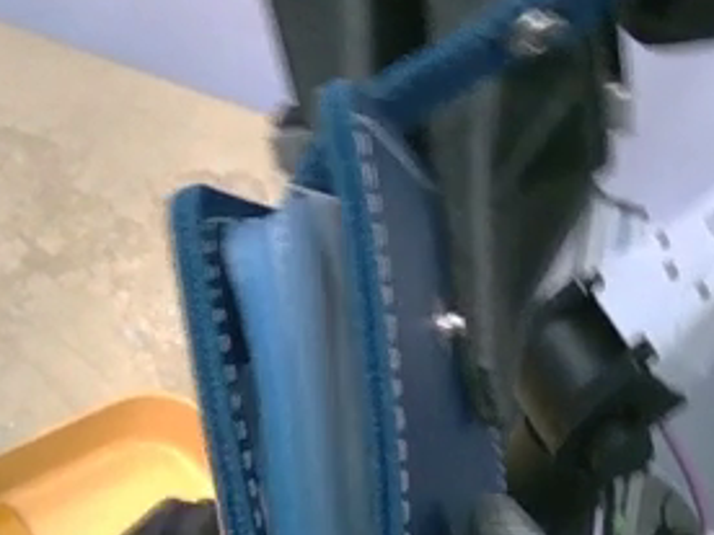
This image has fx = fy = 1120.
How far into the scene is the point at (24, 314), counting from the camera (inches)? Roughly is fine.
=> 26 inches
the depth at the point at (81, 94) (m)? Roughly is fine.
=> 0.81 metres
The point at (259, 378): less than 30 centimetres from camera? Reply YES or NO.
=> YES
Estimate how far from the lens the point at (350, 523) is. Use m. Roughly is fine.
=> 0.11 metres
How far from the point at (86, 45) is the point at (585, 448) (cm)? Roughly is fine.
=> 53 centimetres
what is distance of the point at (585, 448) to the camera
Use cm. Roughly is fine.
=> 54 centimetres
